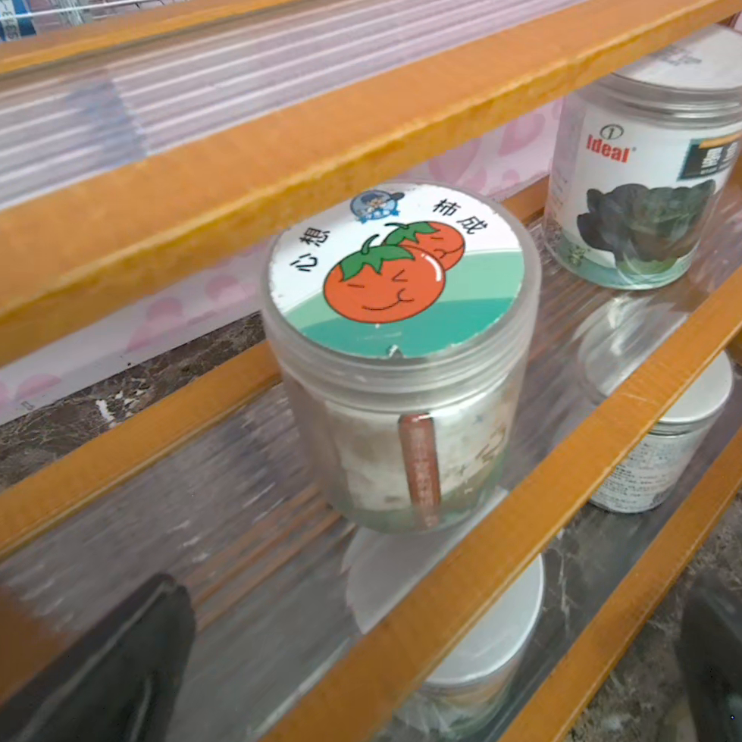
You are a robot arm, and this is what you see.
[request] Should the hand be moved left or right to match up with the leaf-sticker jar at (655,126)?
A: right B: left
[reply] A
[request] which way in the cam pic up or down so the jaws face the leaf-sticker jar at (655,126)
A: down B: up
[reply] B
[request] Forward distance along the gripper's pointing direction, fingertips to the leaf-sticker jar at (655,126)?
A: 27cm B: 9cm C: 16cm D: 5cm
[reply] C
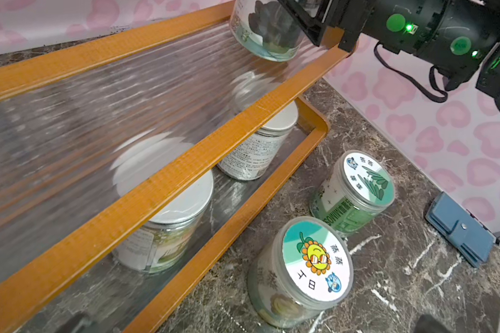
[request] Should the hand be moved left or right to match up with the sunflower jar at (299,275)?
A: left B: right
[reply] B
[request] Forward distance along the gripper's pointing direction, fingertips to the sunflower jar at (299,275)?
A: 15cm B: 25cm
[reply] A
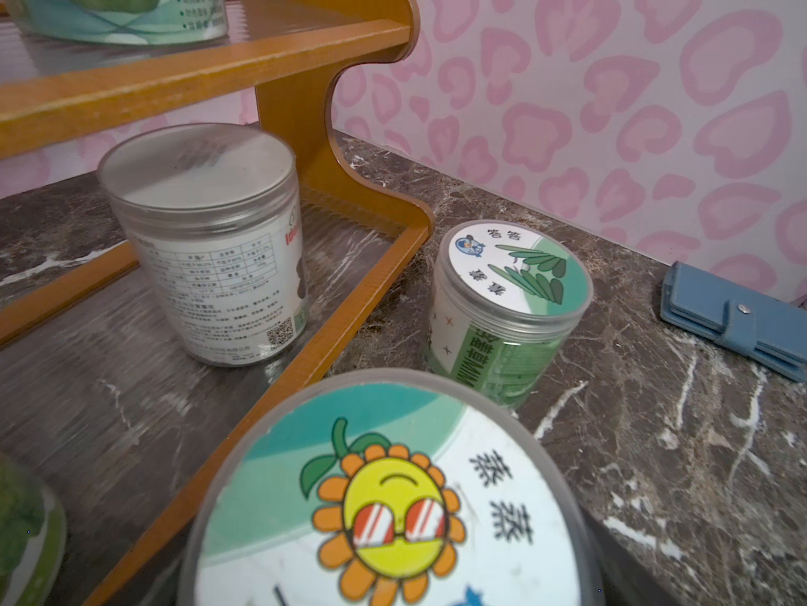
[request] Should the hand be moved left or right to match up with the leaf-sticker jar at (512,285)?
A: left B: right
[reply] B
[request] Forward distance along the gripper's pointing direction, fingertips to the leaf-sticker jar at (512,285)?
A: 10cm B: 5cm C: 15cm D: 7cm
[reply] A
